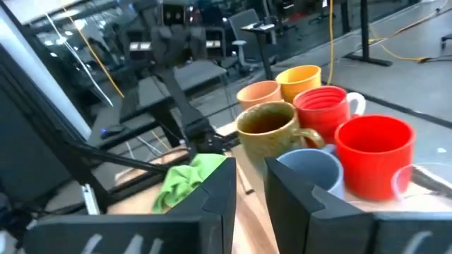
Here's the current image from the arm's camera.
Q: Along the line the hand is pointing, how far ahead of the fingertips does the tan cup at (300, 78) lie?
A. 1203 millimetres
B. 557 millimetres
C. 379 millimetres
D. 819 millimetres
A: C
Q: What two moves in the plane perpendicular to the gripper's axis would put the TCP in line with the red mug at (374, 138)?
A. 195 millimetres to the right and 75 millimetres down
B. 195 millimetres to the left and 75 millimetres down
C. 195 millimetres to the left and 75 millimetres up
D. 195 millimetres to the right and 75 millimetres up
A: A
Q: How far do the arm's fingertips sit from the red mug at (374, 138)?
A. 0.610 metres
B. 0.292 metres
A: B
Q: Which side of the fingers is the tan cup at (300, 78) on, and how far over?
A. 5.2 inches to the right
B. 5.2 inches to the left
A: A
